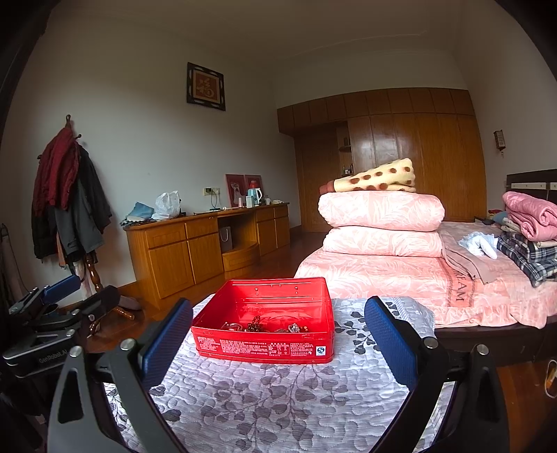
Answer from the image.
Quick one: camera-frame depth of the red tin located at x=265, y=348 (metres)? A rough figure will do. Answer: approx. 0.31m
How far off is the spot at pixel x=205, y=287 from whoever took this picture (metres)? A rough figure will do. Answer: approx. 1.87m
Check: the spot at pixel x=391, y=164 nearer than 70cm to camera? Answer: no
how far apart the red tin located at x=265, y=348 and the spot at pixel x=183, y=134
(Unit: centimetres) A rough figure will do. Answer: approx. 249cm
